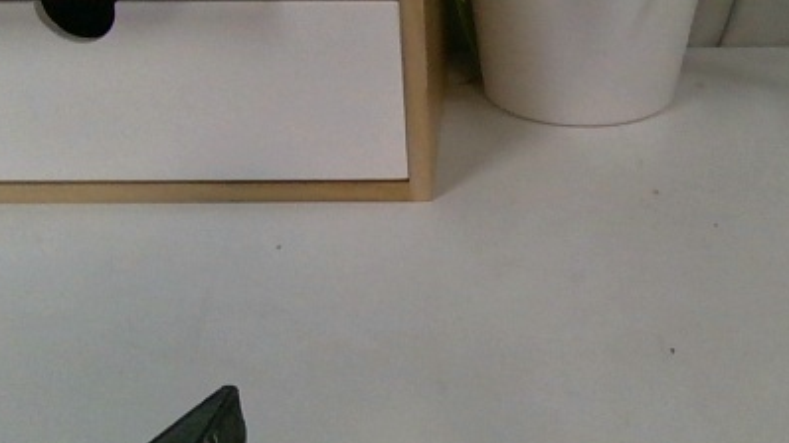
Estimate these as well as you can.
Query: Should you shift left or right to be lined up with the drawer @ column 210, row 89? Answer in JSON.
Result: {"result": "left"}
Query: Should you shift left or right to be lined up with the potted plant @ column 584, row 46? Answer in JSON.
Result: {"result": "right"}
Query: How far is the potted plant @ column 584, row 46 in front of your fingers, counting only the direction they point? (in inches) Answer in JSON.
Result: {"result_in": 16.3}
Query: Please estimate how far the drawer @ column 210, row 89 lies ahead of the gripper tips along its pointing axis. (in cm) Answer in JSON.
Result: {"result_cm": 31.4}
